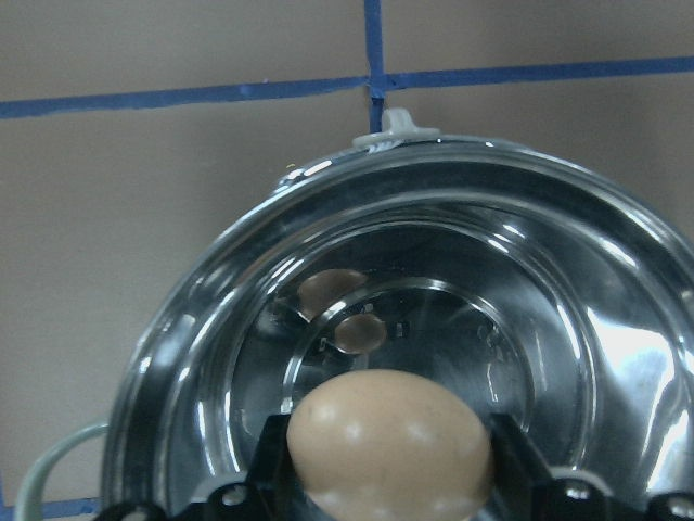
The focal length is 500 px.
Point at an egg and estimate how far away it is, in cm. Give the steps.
Position in the image: (386, 445)
Endpoints: (288, 445), (489, 445)
Apparent size = 489 - 288 = 201 px
True size: about 5.5 cm
Depth = focal length * true size / apparent size = 500 * 5.5 / 201 = 13.7 cm
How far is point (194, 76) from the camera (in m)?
0.250
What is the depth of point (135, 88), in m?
0.249
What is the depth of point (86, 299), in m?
0.259
